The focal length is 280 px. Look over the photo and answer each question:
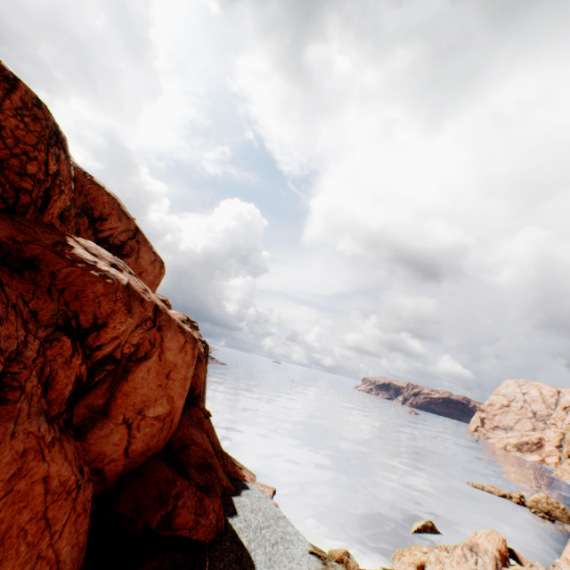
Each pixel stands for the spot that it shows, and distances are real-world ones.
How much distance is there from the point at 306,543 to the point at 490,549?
12714 mm

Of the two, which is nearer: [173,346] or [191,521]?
[191,521]

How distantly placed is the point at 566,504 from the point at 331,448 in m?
43.8

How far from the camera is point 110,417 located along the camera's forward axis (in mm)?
16250

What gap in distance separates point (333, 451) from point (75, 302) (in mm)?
48807

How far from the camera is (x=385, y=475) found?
43500 millimetres

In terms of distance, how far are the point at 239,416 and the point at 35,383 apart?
174ft

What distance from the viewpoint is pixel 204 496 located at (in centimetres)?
1867

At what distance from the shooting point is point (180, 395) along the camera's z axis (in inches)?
855

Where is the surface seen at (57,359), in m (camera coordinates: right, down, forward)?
(-9.29, 3.04, 11.64)

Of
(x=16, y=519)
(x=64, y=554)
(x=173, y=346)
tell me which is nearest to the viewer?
(x=16, y=519)

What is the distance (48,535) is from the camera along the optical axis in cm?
941

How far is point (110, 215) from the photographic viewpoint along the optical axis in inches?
1017

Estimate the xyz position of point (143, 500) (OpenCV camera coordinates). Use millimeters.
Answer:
(-8049, 12314, 16250)

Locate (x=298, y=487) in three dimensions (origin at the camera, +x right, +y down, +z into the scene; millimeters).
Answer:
(1565, 22972, 32312)

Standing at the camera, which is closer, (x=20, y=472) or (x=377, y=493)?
(x=20, y=472)

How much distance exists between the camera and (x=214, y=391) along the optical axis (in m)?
77.2

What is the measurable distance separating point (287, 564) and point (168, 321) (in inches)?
703

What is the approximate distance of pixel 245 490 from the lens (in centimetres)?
2647

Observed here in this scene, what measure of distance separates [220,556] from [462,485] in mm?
49011

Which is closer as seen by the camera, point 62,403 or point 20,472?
point 20,472

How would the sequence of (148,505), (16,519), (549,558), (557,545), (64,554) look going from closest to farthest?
(16,519)
(64,554)
(148,505)
(549,558)
(557,545)

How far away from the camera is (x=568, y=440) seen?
7888 cm
